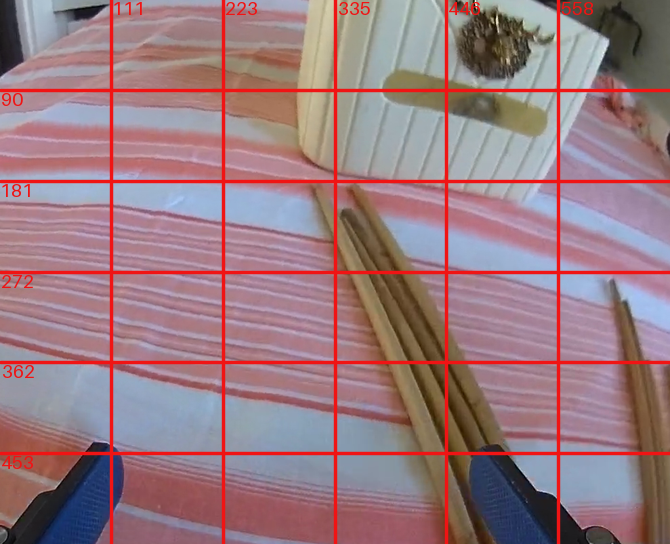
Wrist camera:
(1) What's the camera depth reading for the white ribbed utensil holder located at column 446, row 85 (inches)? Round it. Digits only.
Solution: 7
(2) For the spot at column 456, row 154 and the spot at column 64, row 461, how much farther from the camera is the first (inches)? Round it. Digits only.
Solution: 5
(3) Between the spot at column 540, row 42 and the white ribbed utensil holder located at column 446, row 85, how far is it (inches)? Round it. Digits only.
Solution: 2
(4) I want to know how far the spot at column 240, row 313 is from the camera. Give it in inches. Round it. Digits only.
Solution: 6
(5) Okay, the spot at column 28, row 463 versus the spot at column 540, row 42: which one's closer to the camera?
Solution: spot at column 28, row 463
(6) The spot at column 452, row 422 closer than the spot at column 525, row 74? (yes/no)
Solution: yes
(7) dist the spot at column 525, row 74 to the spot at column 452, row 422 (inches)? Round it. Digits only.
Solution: 7
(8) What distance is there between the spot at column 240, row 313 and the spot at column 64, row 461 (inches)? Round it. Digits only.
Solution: 3
